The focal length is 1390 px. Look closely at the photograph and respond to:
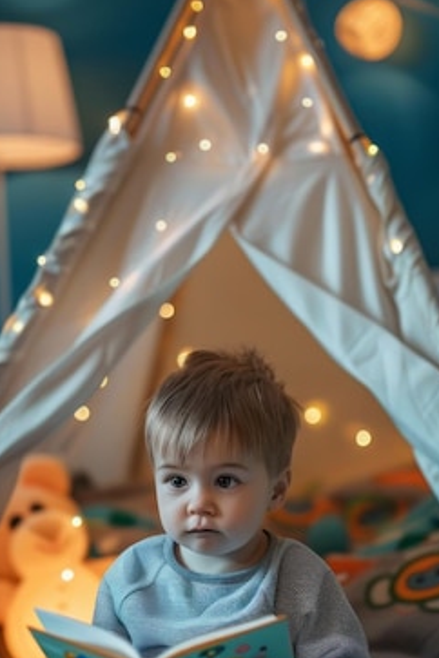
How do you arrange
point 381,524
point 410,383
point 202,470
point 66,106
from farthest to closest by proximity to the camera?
point 66,106 → point 381,524 → point 410,383 → point 202,470

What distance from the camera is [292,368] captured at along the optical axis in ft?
10.0

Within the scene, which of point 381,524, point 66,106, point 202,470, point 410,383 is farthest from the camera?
point 66,106

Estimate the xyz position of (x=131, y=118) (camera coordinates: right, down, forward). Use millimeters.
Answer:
(-156, -372, 2487)

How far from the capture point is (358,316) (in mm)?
2348

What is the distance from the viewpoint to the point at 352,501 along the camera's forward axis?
2.97 metres

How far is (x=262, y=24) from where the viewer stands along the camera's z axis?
2585mm

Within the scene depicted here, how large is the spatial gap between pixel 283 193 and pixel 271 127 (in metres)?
0.13

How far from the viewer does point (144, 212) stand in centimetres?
251

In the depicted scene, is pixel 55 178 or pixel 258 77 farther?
pixel 55 178

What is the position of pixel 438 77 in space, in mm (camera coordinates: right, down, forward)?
(545, -628, 3513)

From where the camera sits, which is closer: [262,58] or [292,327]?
[262,58]

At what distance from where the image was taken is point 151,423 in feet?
6.00

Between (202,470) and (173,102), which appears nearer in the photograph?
(202,470)

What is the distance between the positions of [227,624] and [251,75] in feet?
3.83

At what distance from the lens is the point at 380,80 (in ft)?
11.6

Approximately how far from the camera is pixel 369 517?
291 cm

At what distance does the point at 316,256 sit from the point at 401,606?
638mm

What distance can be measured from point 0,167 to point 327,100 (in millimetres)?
1267

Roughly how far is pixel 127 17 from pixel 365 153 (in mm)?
1501

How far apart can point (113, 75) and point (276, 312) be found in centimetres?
100

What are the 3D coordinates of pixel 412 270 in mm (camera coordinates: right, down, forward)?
(324, -97, 2342)

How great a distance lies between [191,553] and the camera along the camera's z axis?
1.86m
